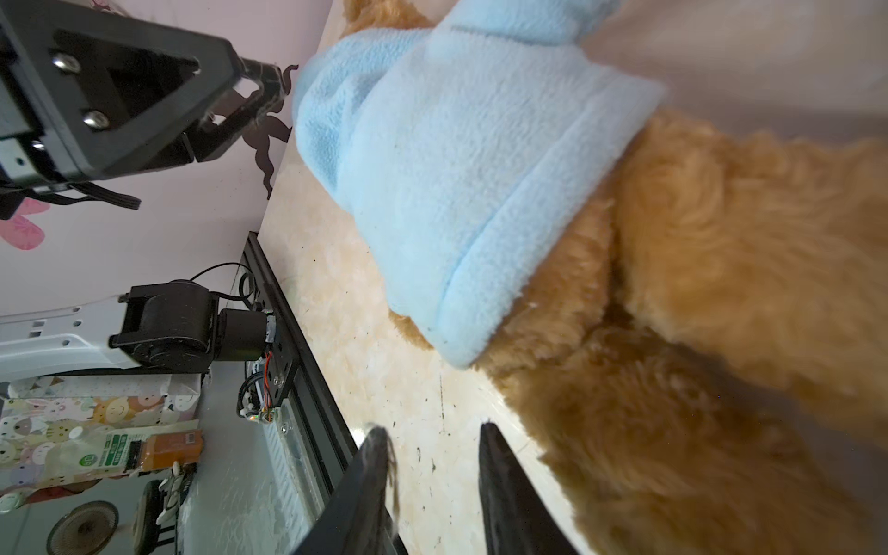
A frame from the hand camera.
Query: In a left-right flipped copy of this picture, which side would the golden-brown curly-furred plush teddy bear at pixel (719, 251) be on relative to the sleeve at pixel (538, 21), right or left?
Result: left
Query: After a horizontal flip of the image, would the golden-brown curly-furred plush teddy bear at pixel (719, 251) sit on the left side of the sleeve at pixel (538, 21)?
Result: yes
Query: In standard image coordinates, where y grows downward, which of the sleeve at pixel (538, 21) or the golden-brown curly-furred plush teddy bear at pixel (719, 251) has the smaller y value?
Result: the sleeve
